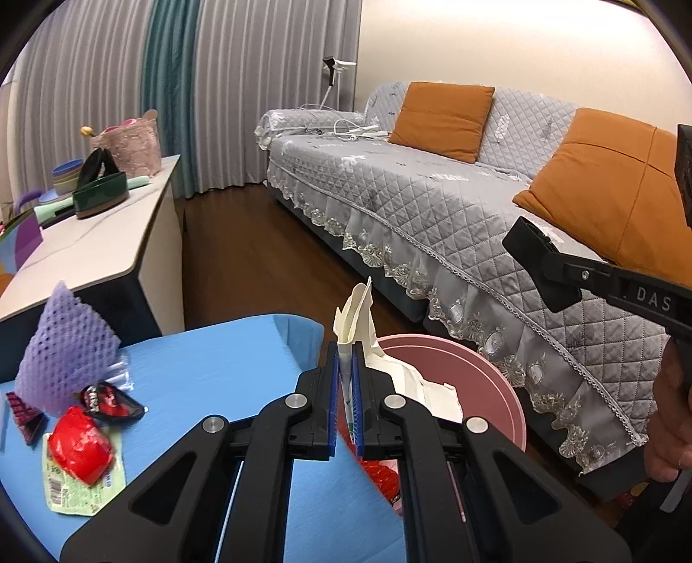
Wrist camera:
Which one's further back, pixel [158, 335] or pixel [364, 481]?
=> Pixel [158, 335], by depth.
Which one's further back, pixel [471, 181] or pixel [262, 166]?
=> Pixel [262, 166], by depth.
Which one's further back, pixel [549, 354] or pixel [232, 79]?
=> Pixel [232, 79], by depth.
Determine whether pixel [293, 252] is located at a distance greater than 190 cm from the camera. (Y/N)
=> N
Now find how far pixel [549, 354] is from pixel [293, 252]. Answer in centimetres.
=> About 96.6 cm, straight-line.
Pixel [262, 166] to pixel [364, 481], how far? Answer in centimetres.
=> It's about 216.5 cm.
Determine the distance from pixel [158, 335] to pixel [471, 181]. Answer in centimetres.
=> Approximately 71.0 cm.
